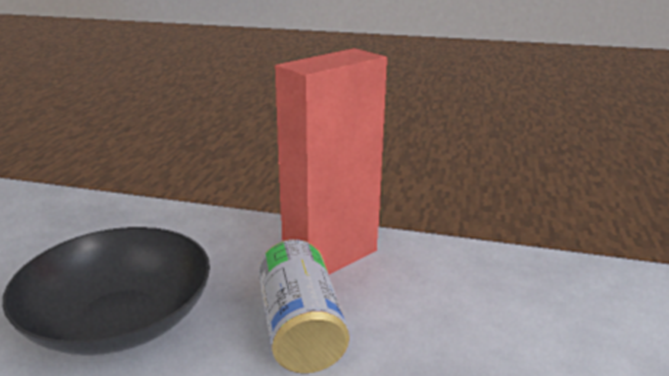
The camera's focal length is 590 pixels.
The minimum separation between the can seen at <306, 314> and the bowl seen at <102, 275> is 48 millimetres.
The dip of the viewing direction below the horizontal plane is 27°.
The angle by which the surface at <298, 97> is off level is 90°.
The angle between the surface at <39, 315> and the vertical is 50°.
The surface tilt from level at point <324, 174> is 90°.
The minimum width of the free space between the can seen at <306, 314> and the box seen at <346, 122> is 8 millimetres.
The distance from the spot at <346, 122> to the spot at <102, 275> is 301 millimetres.
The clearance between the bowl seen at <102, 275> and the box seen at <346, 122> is 86 millimetres.
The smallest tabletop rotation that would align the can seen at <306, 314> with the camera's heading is 13°.
